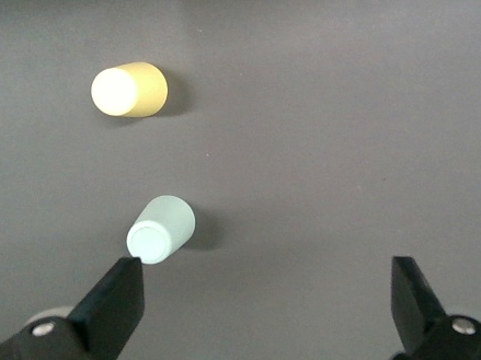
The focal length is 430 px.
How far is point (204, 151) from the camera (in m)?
0.595
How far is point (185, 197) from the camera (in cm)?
60.2
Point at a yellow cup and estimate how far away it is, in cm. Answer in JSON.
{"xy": [132, 89], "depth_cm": 49.8}
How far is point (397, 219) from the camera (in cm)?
60.2
